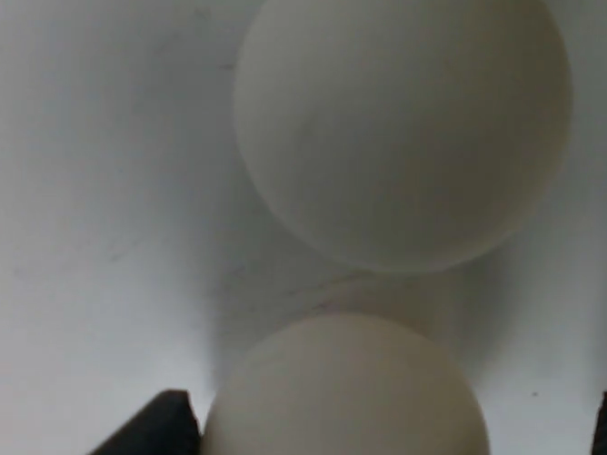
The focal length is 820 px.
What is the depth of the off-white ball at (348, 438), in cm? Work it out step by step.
Actual size ≈ 3.8 cm
Endpoints: (203, 438), (487, 438)
Apparent size = 487 - 203 = 284 px
Distance from the camera = focal length * actual size / apparent size = 820 * 3.8 / 284 = 11.0 cm
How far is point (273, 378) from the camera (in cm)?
10.5
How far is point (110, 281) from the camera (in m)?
0.13
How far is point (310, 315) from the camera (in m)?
0.13
